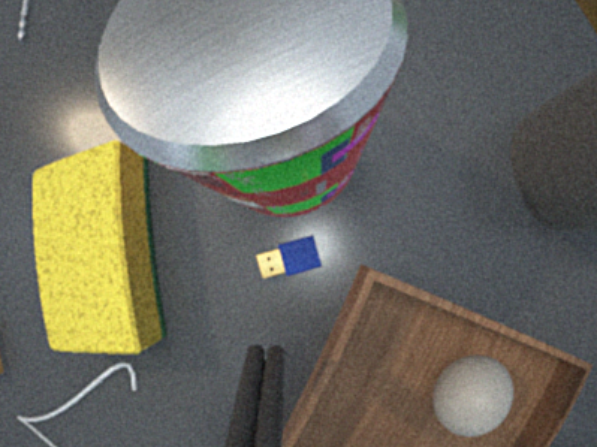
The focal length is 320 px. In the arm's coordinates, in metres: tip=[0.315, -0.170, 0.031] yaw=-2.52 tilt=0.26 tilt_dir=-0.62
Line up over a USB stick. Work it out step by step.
USB stick: at (291, 257)
Spot straight below the gripper: (280, 329)
Offset right in the picture ≈ 0.006 m
Offset up in the picture ≈ 0.039 m
Picture right, in the arm's axes = (cos(yaw), sin(yaw)) = (cos(-2.52), sin(-2.52)) = (-0.813, -0.582)
Picture up, in the arm's axes = (-sin(yaw), cos(yaw)) = (0.582, -0.813)
Move = offset right × picture right + offset up × picture up = 0.006 × (-0.813, -0.582) + 0.039 × (0.582, -0.813) = (0.018, -0.035) m
Target = tip + move = (0.315, -0.170) + (0.018, -0.035) = (0.333, -0.205) m
Length of the move = √(0.018² + (-0.035)²) = 0.039 m
Lined up already (within 0.02 m)? 0.039 ≥ 0.02, so no
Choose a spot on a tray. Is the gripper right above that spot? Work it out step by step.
Tray: at (395, 432)
Spot straight below the gripper: (280, 329)
Offset right in the picture ≈ 0.067 m
Offset up in the picture ≈ -0.063 m
Picture right, in the arm's axes = (cos(yaw), sin(yaw)) = (cos(-2.52), sin(-2.52)) = (-0.813, -0.582)
Picture up, in the arm's axes = (-sin(yaw), cos(yaw)) = (0.582, -0.813)
Move = offset right × picture right + offset up × picture up = 0.067 × (-0.813, -0.582) + (-0.063) × (0.582, -0.813) = (-0.091, 0.012) m
Target = tip + move = (0.315, -0.170) + (-0.091, 0.012) = (0.224, -0.158) m
Length of the move = √((-0.091)² + 0.012²) = 0.092 m
Lined up (within 0.02 m)? 0.092 ≥ 0.02, so no
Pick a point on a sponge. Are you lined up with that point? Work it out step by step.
Sponge: at (98, 251)
Spot straight below the gripper: (280, 329)
Offset right in the picture ≈ -0.088 m
Offset up in the picture ≈ 0.041 m
Picture right, in the arm's axes = (cos(yaw), sin(yaw)) = (cos(-2.52), sin(-2.52)) = (-0.813, -0.582)
Picture up, in the arm's axes = (-sin(yaw), cos(yaw)) = (0.582, -0.813)
Move = offset right × picture right + offset up × picture up = -0.088 × (-0.813, -0.582) + 0.041 × (0.582, -0.813) = (0.095, 0.018) m
Target = tip + move = (0.315, -0.170) + (0.095, 0.018) = (0.410, -0.152) m
Length of the move = √(0.095² + 0.018²) = 0.097 m
Lined up (within 0.02 m)? 0.097 ≥ 0.02, so no
